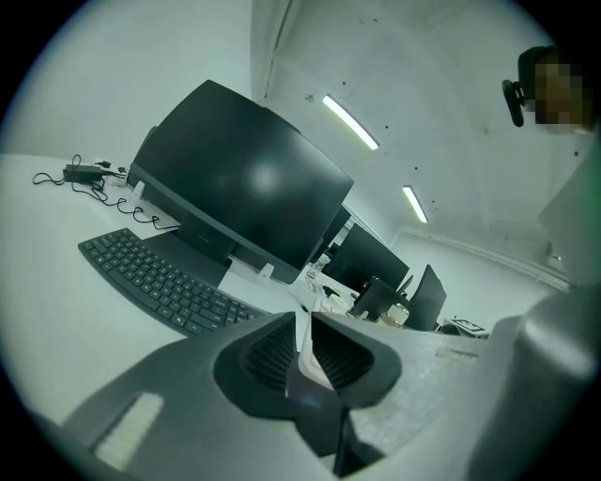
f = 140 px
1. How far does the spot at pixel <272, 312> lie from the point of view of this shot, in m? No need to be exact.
Close to 0.35 meters.
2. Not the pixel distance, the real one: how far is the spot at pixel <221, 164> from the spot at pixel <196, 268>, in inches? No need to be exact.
It's about 10 inches.
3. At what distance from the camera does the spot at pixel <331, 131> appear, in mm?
Close to 2484 millimeters.
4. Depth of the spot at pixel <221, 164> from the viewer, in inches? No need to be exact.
Approximately 11 inches.
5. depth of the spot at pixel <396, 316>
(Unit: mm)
Somewhere near 407 millimeters.
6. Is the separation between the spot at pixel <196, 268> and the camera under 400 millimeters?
Yep
